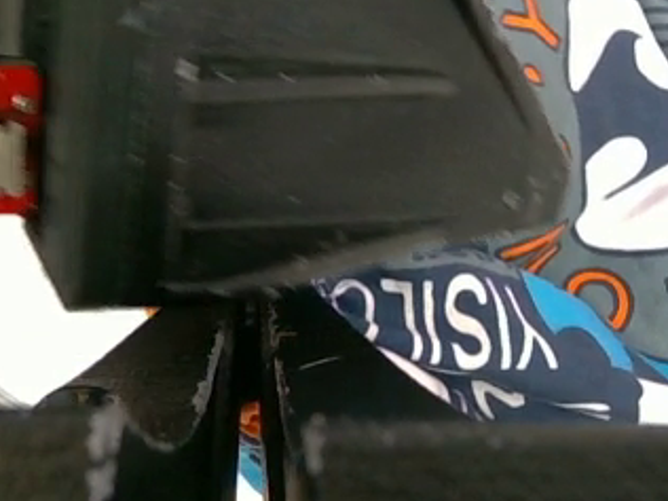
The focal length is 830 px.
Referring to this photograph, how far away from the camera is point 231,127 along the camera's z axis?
4.16 inches

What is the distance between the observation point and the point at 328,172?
0.379 feet

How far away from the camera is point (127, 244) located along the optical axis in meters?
0.100

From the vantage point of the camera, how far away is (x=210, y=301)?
0.370ft

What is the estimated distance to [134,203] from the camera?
99 millimetres

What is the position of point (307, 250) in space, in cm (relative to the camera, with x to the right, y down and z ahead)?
(-0.4, 0.0, 11.5)

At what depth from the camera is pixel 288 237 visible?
0.372 feet

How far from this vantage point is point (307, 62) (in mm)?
110

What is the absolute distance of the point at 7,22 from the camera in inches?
4.22

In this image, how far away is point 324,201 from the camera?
115 millimetres
